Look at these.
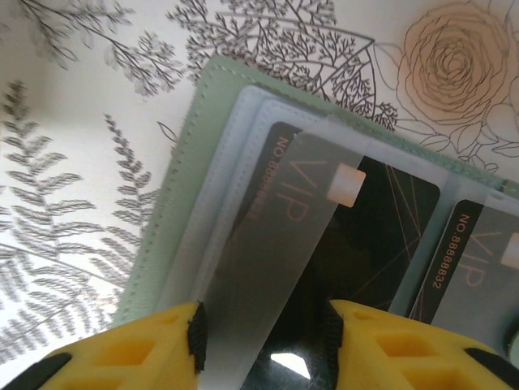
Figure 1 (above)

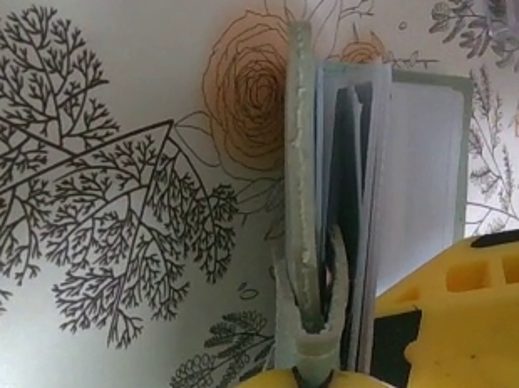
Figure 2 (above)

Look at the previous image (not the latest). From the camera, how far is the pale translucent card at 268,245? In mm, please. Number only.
93
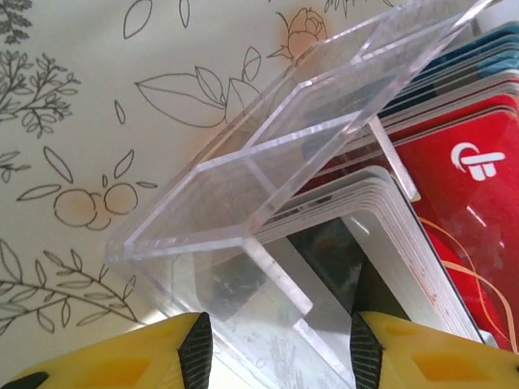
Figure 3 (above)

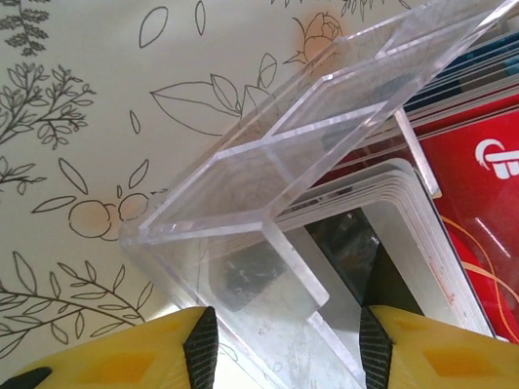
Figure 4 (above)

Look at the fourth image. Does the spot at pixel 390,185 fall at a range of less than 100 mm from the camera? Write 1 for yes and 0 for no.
1
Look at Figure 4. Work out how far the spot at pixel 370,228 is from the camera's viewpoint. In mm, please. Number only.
76
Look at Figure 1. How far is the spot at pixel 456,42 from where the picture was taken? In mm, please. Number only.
102
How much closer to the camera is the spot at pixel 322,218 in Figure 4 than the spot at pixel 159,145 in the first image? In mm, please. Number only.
23
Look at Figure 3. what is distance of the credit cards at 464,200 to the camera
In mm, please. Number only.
80
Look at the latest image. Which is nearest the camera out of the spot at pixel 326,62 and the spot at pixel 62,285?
spot at pixel 62,285
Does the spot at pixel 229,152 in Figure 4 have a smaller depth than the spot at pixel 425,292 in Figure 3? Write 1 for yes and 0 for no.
0
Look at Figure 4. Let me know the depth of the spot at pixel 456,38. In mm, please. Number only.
78
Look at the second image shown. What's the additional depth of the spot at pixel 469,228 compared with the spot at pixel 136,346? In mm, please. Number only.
110
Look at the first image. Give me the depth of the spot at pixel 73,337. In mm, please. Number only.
106
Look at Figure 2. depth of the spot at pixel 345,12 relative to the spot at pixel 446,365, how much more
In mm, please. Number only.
31
